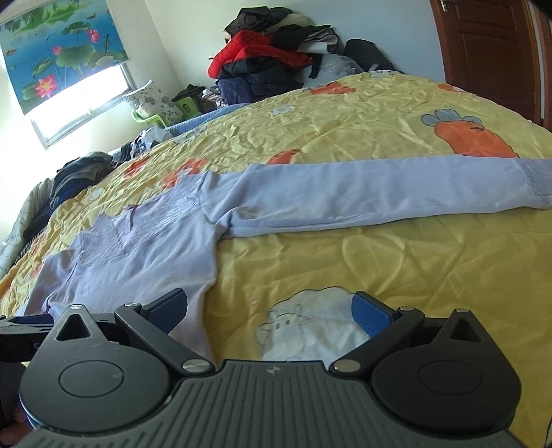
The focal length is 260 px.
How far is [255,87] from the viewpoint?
4.445ft

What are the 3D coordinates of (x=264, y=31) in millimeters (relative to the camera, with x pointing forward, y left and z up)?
(1306, 47, 1295)

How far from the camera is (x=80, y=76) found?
4.964 feet

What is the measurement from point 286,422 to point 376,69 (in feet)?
6.049

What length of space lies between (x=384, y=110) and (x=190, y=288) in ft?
1.310

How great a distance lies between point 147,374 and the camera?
48mm

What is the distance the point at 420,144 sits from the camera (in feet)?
0.843

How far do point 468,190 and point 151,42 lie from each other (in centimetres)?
314.0

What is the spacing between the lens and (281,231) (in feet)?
0.727

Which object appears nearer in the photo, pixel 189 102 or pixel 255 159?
pixel 255 159

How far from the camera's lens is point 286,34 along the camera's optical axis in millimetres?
1297

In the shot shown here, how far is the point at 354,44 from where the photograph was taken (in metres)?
1.437

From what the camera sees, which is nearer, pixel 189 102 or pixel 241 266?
pixel 241 266

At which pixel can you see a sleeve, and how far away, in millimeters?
(380,186), 224 millimeters

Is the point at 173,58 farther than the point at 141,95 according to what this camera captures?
Yes

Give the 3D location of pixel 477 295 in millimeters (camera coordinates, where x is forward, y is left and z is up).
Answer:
(115, -124, -39)

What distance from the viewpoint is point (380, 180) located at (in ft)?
0.758

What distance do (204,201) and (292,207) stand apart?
124 millimetres
